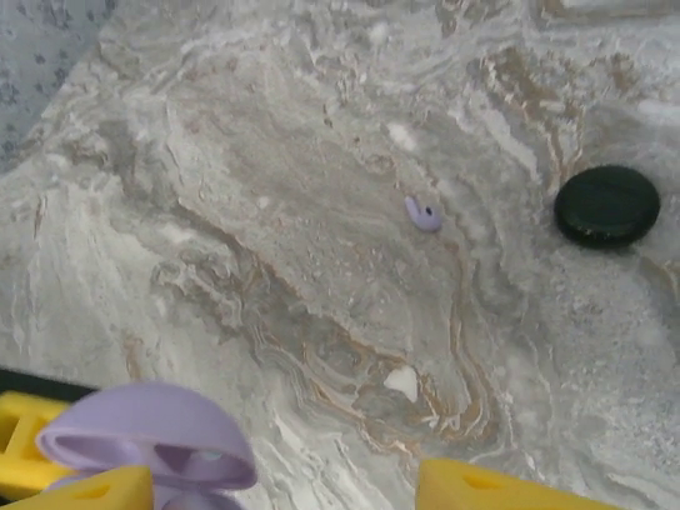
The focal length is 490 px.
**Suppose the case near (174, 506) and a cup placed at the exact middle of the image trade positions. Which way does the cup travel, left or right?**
Left

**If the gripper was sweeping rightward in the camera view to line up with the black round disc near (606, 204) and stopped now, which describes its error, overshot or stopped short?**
Stopped short

